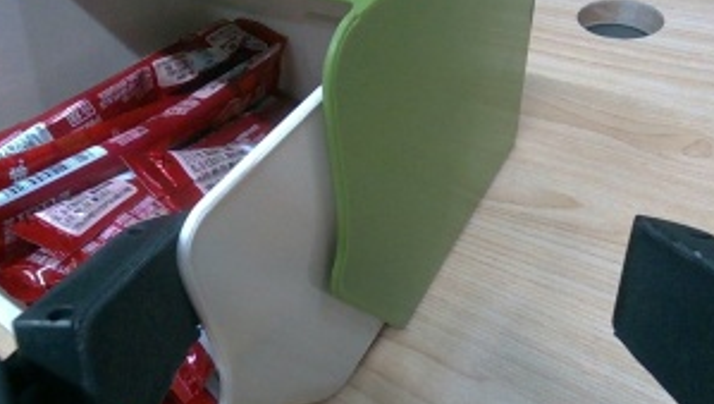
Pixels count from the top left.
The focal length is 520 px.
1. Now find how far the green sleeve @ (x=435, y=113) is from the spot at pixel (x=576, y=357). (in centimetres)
They're about 10 cm apart.
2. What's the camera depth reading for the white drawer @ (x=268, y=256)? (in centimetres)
Around 10 cm.
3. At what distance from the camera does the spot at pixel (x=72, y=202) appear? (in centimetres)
I'd say 16 cm.
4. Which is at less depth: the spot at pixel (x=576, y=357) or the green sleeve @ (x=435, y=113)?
It looks like the green sleeve @ (x=435, y=113) is nearer.
